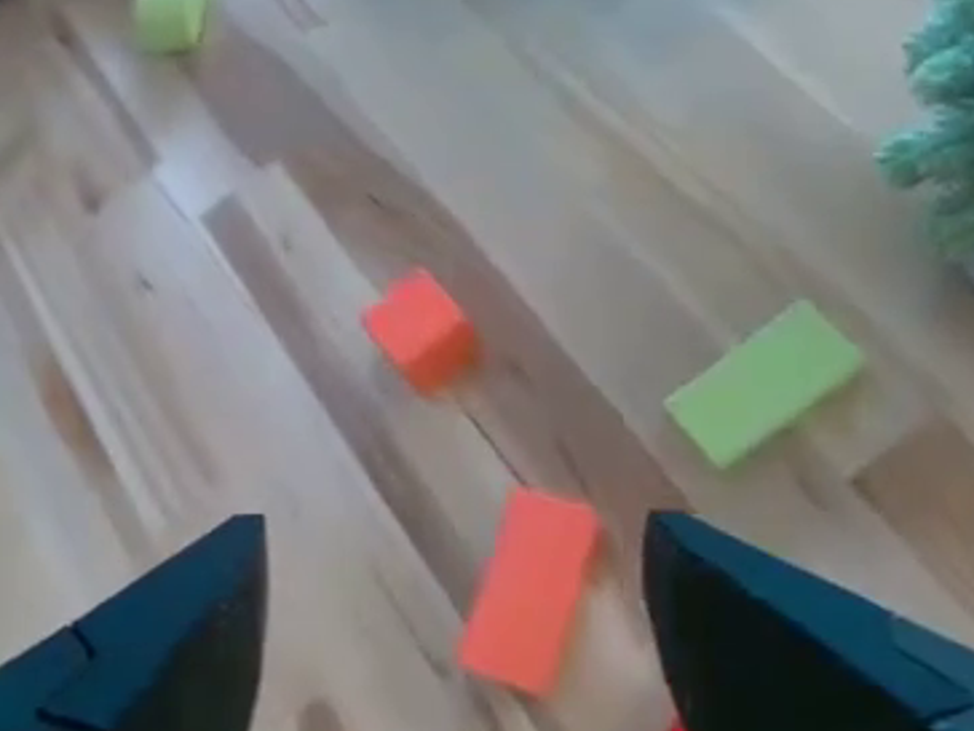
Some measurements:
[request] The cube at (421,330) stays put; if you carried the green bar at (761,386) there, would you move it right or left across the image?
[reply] Left
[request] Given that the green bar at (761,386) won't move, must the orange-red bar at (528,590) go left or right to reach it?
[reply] Right
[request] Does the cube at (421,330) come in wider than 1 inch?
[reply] Yes
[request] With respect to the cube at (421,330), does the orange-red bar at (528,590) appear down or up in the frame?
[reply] Down
